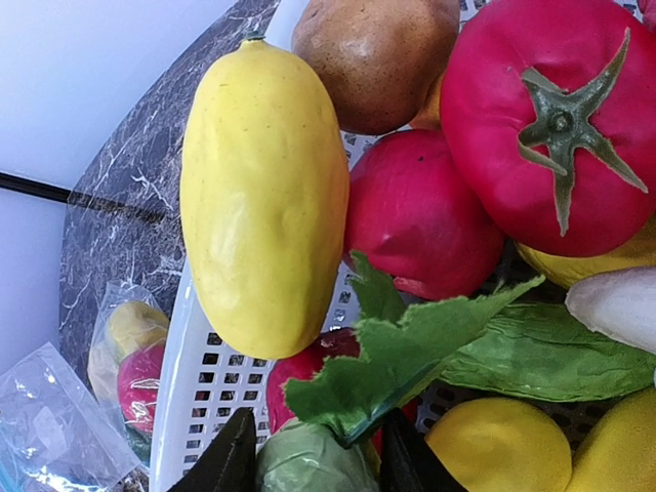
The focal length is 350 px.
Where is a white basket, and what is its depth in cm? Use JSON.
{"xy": [210, 379], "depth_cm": 16.0}
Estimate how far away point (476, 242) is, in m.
0.118
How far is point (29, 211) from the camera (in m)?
0.711
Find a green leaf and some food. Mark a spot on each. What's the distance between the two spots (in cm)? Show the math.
Green leaf: pixel (354, 392), depth ≈ 7.7 cm
Food: pixel (264, 178), depth ≈ 9.0 cm
Difference across the image ≈ 5.6 cm
Depth difference = 9.0 − 7.7 = 1.3 cm
Total distance = √(difference across the image² + depth difference²) = √(5.6² + 1.3²) = 5.7 cm
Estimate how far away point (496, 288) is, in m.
0.160
